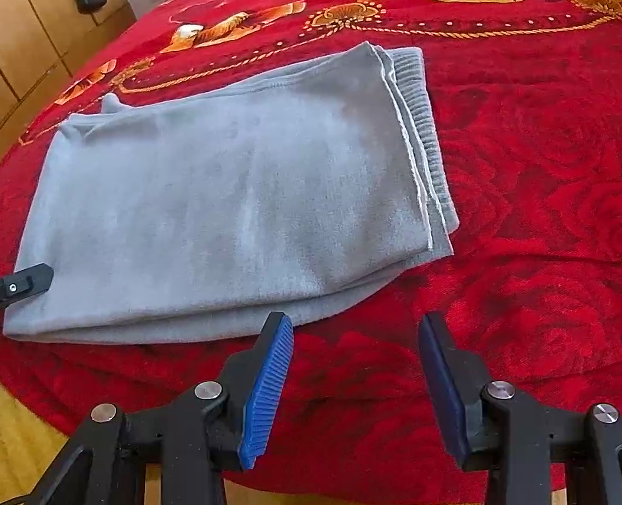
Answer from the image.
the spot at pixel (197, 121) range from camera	8.4 inches
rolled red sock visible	No
